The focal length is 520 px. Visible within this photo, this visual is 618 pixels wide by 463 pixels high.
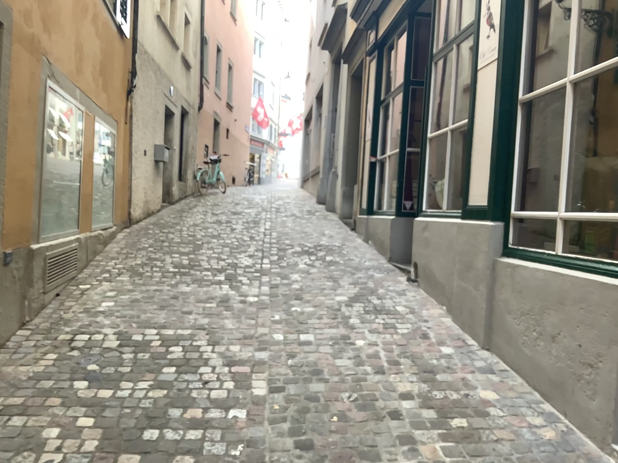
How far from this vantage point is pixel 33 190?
3.70 m

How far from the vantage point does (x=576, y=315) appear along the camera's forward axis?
99.6 inches

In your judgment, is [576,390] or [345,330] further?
[345,330]

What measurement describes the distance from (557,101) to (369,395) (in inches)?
83.1

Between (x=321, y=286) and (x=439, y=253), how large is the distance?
45.0 inches

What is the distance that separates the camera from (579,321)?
251 cm

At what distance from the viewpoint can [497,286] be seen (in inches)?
132

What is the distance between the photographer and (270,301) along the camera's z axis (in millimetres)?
4406

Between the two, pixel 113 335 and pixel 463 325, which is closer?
pixel 113 335

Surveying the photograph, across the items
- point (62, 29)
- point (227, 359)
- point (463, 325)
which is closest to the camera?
point (227, 359)

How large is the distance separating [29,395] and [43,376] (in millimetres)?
229

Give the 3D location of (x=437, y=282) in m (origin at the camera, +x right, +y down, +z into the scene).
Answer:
(1.16, 0.44, 4.52)

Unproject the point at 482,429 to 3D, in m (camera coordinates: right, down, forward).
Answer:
(0.85, 0.93, 2.46)

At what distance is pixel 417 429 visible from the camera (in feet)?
8.05

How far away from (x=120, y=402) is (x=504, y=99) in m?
2.94

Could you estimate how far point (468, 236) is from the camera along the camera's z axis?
3789mm

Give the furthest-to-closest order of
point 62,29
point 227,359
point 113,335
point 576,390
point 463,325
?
point 62,29 → point 463,325 → point 113,335 → point 227,359 → point 576,390

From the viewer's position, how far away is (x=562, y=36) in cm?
313

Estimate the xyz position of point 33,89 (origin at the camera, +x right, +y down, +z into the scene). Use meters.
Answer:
(-1.85, -0.98, 3.57)

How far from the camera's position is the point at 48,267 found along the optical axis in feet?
13.6

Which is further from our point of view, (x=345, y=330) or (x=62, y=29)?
(x=62, y=29)

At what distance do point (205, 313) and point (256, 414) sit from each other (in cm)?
160

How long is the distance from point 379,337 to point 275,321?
800 millimetres
